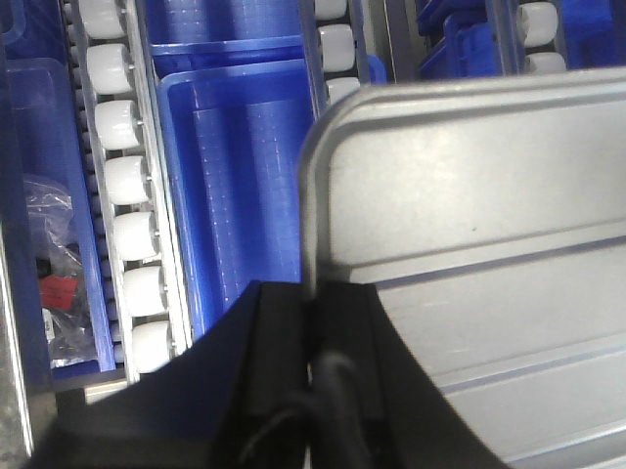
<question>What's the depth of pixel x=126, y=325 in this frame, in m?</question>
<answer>About 0.288 meters.</answer>
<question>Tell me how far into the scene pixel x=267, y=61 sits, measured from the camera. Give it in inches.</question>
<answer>Approximately 22.7 inches.</answer>
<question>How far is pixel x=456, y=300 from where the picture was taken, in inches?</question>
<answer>Approximately 6.1 inches.</answer>
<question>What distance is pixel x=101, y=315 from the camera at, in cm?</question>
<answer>About 69.6 centimeters.</answer>
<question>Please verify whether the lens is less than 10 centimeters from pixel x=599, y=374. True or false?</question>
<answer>false</answer>
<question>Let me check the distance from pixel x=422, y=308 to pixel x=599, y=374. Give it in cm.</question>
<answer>About 7.9 centimeters apart.</answer>
